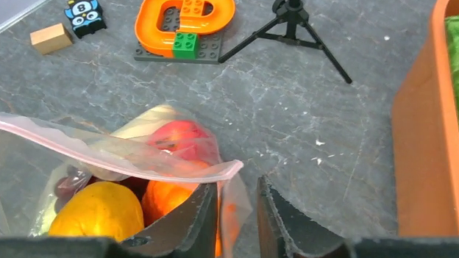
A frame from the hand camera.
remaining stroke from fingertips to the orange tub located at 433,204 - 0.040 m
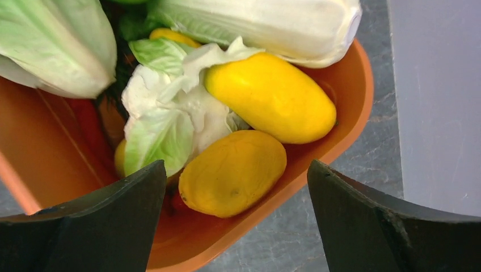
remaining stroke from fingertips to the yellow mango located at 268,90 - 0.072 m
